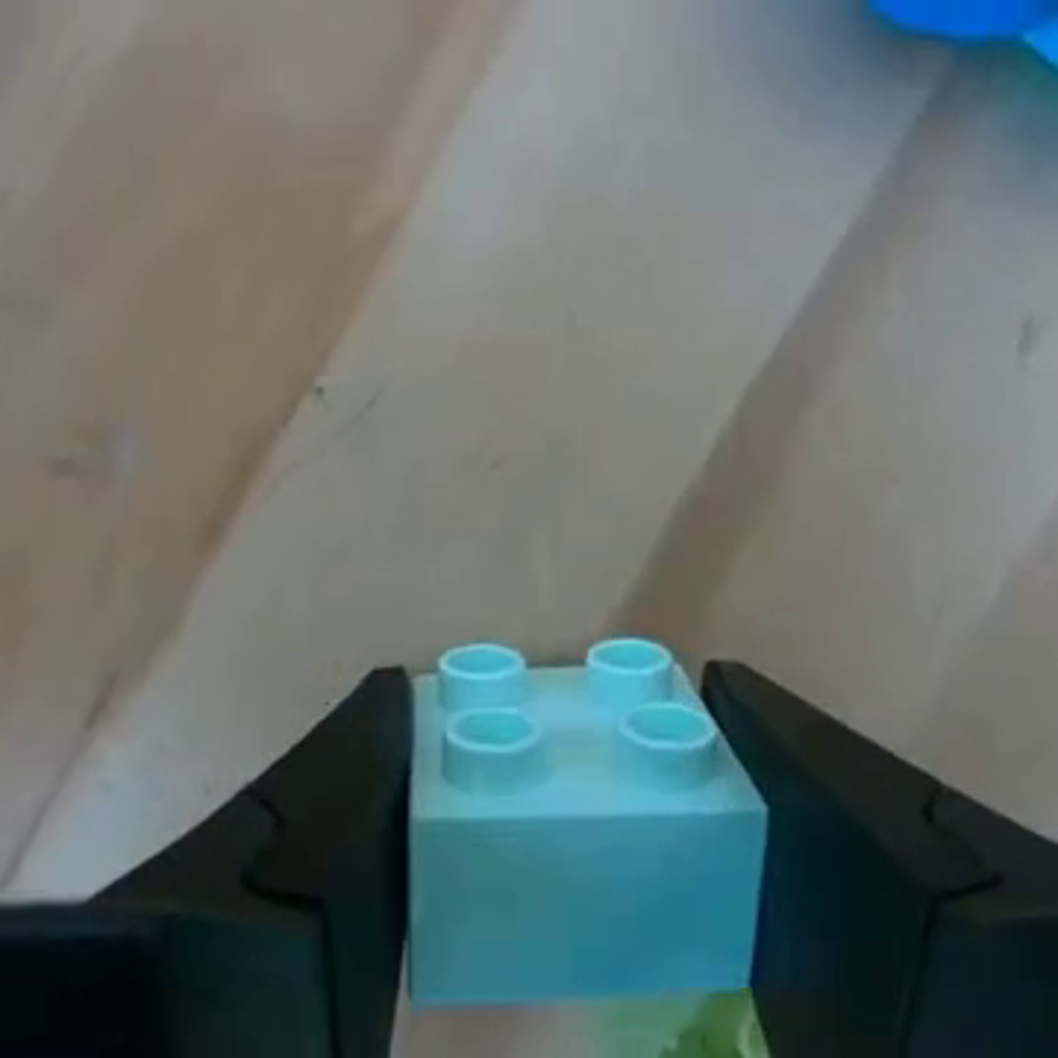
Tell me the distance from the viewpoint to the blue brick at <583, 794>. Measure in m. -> That's 0.083 m.
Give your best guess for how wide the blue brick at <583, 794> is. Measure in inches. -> My estimate is 1.2 in.
